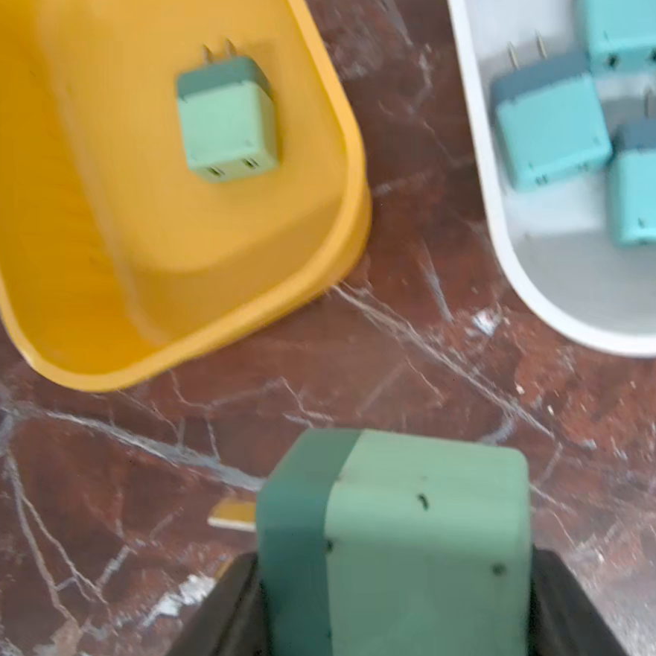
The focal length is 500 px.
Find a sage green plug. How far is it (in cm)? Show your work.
Position in the image: (223, 94)
Endpoints: (181, 127), (274, 111)
Size in the image = sqrt((274 - 181)**2 + (127 - 111)**2) = 94 px
True size ~ 4.4 cm
Distance = focal length * true size / size in the image = 500 * 4.4 / 94 = 23.4 cm
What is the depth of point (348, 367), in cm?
24.5
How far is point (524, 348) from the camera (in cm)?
23.1
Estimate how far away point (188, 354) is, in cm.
18.9
